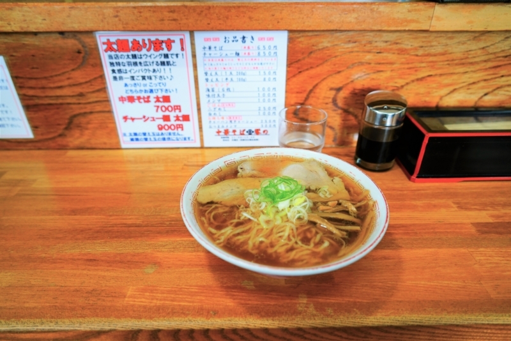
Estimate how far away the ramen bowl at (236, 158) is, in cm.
40.0
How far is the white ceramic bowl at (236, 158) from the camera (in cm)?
40.0
